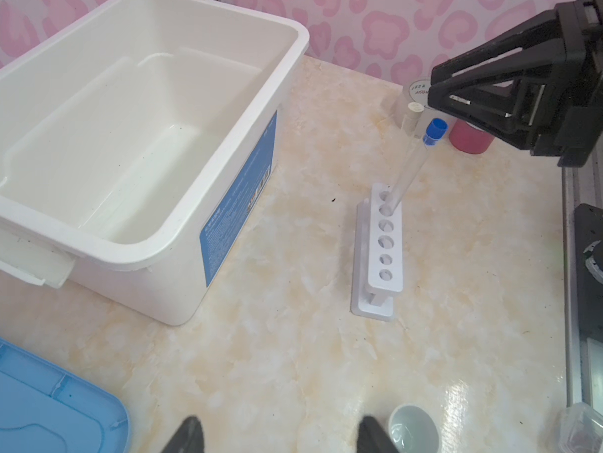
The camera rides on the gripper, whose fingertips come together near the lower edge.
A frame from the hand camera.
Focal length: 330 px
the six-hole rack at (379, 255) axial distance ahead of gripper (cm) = 25.6
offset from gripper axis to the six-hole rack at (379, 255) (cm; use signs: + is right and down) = [11.6, 8.6]
